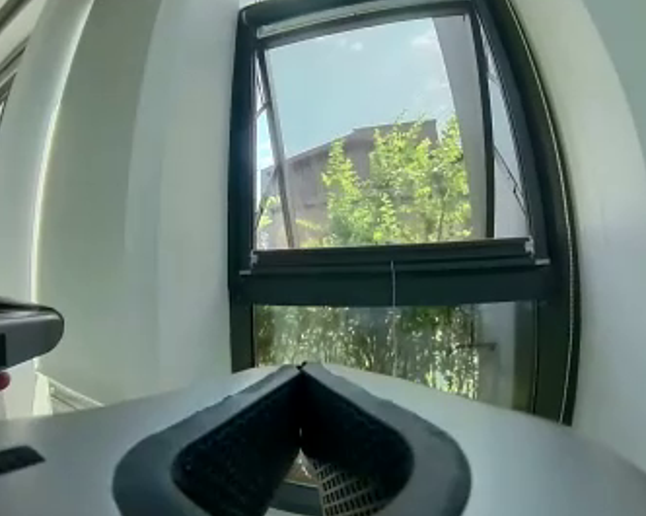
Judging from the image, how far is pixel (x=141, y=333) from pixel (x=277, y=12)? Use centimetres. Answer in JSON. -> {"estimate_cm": 92.2}
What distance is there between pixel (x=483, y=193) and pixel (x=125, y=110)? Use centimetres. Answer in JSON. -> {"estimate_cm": 116.4}
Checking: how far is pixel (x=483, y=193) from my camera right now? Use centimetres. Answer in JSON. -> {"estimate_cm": 84.3}
